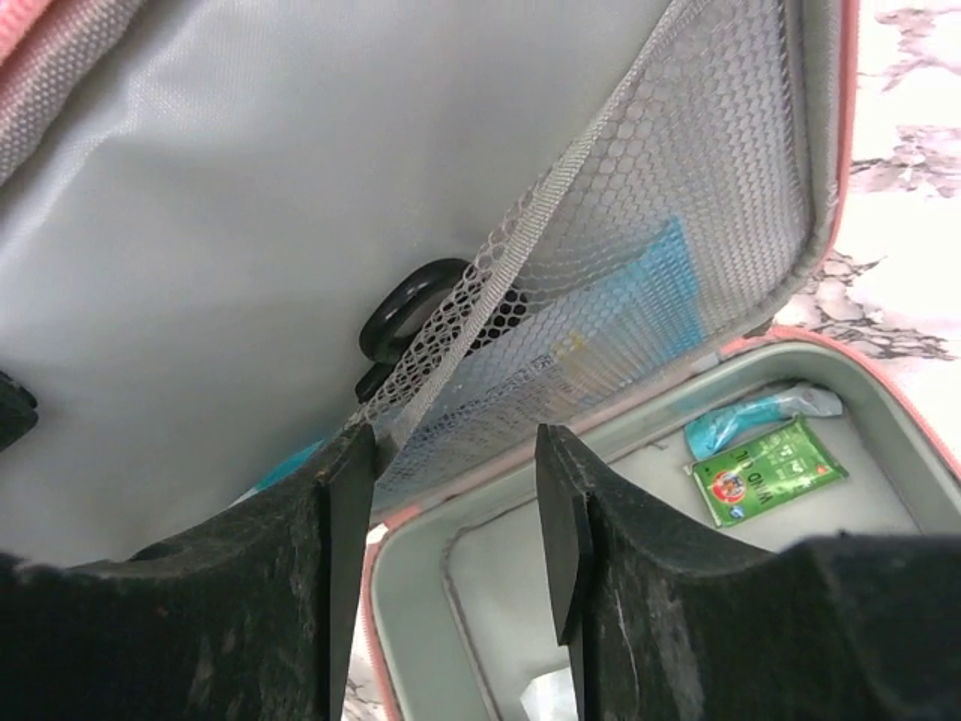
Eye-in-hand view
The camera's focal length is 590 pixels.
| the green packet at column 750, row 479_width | 3.2 centimeters |
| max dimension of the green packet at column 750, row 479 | 5.9 centimeters |
